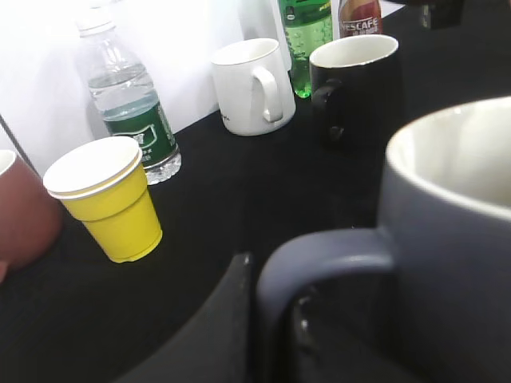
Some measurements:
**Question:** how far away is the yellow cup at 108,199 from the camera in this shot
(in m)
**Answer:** 0.277m

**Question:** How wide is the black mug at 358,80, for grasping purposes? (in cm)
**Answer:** 8.1cm

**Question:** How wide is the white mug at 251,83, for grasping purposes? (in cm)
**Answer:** 8.6cm

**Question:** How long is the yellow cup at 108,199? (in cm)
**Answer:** 9.9cm

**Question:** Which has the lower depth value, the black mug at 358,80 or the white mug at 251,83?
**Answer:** The black mug

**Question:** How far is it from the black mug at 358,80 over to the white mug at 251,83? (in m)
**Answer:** 0.121m

